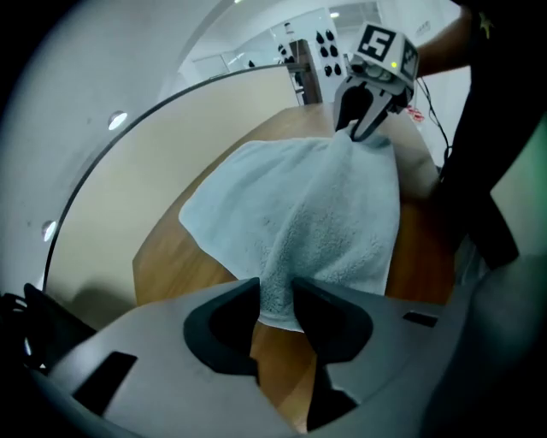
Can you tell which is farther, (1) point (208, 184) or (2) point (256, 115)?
(2) point (256, 115)

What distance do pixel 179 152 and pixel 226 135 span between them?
191mm

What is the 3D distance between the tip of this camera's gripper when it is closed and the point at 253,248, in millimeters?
53

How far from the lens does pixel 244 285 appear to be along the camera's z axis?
8.2 centimetres

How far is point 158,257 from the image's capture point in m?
0.22

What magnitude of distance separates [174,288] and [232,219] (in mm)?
152

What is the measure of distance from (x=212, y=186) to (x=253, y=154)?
0.393ft

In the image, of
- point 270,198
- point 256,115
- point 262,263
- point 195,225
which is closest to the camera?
point 262,263

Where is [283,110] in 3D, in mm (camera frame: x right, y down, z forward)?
(40, -573, 571)

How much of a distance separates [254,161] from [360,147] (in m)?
0.20

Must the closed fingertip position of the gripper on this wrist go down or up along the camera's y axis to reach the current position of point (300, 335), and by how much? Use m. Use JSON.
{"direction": "down", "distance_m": 0.055}

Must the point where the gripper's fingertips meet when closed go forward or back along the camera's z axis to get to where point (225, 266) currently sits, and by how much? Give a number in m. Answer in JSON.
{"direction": "forward", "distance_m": 0.046}

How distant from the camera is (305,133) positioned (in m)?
0.30

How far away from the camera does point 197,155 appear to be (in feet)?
1.22

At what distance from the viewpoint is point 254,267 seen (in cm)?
13.4

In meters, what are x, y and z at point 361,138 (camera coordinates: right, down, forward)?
(0.145, -0.136, 0.175)

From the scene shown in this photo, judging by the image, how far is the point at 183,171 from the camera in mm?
351

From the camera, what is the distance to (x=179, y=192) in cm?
36.0

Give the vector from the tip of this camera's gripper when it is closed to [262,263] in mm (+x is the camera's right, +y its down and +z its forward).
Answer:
(-22, -4, 22)

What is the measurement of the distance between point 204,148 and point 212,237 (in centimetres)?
36.1

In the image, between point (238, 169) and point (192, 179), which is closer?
point (238, 169)

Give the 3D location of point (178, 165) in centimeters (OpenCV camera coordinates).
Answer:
(-30.8, -16.5, 33.3)

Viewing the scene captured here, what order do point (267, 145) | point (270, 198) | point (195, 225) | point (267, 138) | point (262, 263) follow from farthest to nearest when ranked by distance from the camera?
1. point (267, 138)
2. point (267, 145)
3. point (195, 225)
4. point (270, 198)
5. point (262, 263)

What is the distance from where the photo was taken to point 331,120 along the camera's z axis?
32.1cm

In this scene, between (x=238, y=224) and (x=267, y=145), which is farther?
(x=267, y=145)

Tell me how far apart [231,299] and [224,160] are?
1.371 feet

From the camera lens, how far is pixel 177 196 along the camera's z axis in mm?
356
